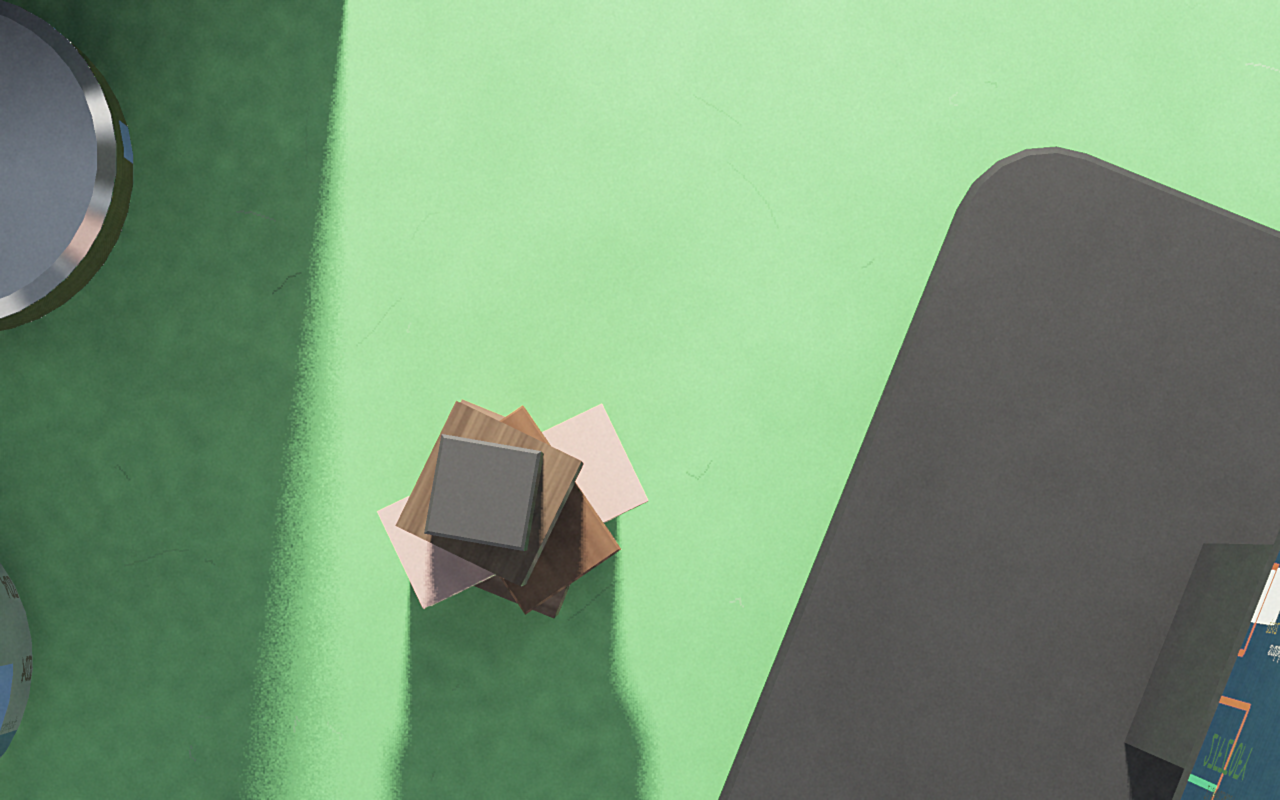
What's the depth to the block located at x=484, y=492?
Approximately 659 millimetres.
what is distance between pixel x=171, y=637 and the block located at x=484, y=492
Approximately 174 millimetres.
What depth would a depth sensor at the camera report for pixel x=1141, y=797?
Approximately 791 millimetres.
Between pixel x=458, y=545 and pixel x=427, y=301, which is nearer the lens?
Pixel x=458, y=545.
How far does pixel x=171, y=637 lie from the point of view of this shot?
Approximately 803 millimetres.
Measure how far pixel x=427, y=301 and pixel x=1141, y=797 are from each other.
Approximately 224 millimetres.
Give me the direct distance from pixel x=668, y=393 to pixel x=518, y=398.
Approximately 39 millimetres.
